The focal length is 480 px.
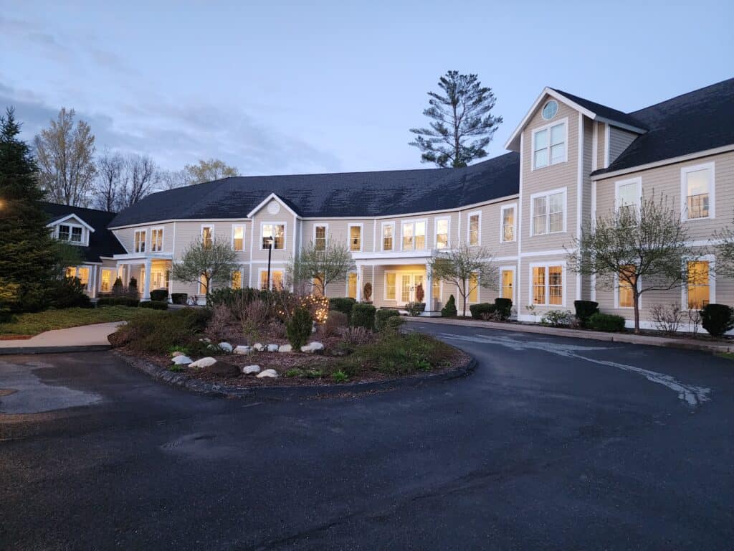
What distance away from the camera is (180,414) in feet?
21.1

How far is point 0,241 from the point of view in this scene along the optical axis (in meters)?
17.6

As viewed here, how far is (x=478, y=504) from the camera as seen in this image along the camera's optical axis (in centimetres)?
378

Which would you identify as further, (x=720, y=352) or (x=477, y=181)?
(x=477, y=181)

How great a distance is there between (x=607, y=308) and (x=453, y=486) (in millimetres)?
17781

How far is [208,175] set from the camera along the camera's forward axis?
57688mm

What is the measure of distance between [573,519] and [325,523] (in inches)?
71.6

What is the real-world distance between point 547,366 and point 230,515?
28.2 ft

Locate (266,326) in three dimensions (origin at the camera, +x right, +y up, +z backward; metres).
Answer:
(-2.95, -1.50, -14.06)

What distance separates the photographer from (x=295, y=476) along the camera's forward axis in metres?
4.33

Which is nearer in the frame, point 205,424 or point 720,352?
point 205,424

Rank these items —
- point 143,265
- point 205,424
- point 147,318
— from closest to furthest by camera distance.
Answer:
1. point 205,424
2. point 147,318
3. point 143,265

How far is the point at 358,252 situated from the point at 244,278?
346 inches

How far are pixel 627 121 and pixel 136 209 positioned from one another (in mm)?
39116

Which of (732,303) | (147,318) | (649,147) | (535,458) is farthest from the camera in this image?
(649,147)

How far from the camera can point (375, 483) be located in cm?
420

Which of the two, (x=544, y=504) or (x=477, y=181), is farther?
(x=477, y=181)

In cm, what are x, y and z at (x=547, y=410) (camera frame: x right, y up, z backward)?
(253, -190, -674)

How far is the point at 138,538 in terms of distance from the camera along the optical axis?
10.5 ft

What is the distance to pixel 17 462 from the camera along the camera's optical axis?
15.0 feet

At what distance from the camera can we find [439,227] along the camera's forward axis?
96.4ft

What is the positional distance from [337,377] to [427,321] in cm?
1540

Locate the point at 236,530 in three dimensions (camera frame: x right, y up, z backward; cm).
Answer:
(-90, -177, -334)
